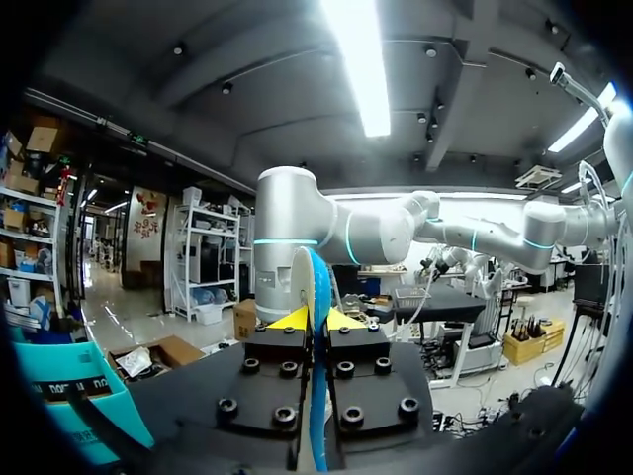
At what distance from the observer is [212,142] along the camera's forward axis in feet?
10.718

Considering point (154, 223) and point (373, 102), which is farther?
point (154, 223)

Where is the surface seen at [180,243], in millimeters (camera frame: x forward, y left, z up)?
(2855, 2234, -194)

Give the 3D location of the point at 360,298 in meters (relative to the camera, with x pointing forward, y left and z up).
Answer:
(1.793, -0.379, -0.599)

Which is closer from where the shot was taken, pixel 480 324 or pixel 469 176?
pixel 480 324

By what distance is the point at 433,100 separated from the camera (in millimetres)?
2344

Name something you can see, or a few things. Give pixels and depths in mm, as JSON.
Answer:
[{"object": "insole", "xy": [316, 282], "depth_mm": 108}]

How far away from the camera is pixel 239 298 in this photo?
3.750 metres

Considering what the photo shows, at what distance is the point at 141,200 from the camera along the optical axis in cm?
232.5

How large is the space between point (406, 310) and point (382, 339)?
1.401m

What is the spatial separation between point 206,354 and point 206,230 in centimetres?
225.8

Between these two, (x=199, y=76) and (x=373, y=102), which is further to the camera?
(x=199, y=76)

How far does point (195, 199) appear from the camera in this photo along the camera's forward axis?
9.401ft

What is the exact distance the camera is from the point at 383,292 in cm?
442.5

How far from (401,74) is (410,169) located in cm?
263.2

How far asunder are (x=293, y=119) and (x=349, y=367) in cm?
381.4

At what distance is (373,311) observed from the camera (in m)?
1.711

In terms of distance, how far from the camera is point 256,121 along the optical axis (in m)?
3.264
